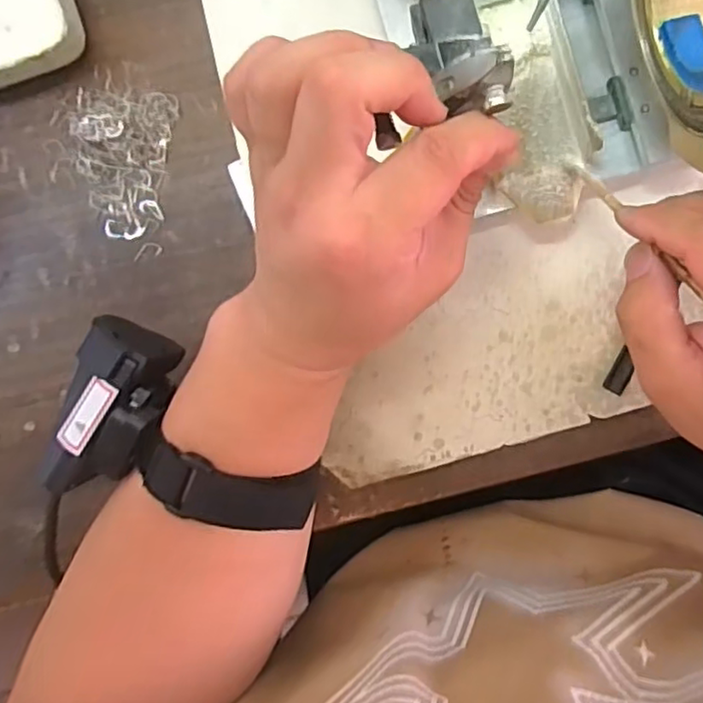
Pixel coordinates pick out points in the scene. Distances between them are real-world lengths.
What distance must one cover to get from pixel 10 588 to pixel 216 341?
0.213m

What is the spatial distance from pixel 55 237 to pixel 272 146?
219mm

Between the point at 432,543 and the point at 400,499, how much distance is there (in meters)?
0.058

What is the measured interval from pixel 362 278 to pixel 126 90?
0.235 metres

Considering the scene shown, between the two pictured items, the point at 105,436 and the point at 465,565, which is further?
the point at 465,565

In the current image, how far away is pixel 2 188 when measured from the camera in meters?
0.392

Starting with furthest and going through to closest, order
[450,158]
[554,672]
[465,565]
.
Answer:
1. [465,565]
2. [554,672]
3. [450,158]

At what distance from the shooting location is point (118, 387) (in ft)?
1.038

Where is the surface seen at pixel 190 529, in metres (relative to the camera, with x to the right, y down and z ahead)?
(-0.063, 0.072, 0.306)

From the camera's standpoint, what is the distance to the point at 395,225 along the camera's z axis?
20.9 cm

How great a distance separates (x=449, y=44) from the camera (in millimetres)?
216

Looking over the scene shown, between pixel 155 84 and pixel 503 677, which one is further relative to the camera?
pixel 155 84

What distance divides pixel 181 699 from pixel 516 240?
26.5 centimetres

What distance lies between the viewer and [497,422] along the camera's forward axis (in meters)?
0.355

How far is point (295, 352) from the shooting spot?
26.7cm

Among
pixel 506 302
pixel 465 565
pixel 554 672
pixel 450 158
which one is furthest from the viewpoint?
pixel 465 565

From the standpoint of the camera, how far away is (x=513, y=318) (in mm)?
349

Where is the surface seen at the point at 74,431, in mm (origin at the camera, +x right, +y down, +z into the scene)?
(-117, 31, 323)

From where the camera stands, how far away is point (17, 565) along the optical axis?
1.350 feet

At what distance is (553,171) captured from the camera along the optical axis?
1.022 ft

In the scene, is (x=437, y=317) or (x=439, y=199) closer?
(x=439, y=199)

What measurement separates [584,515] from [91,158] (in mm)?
355

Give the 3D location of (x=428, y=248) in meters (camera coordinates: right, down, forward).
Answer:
(0.032, -0.042, 0.244)
